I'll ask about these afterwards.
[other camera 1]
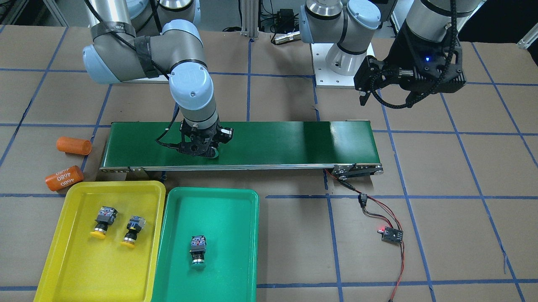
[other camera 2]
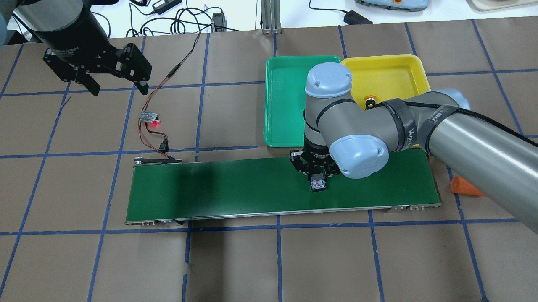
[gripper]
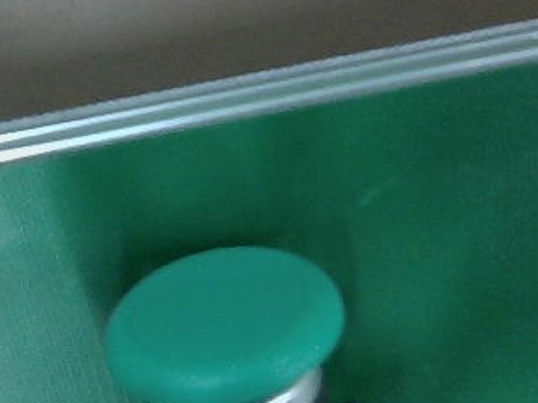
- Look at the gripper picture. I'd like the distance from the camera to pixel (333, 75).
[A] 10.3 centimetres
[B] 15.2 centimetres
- [B] 15.2 centimetres
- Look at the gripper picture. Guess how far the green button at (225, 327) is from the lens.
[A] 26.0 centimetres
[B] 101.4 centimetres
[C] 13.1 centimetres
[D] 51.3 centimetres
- [C] 13.1 centimetres
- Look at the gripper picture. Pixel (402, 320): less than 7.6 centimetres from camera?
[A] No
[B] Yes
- [A] No
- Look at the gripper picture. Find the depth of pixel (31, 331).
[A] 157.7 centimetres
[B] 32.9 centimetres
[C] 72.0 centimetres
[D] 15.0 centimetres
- [D] 15.0 centimetres
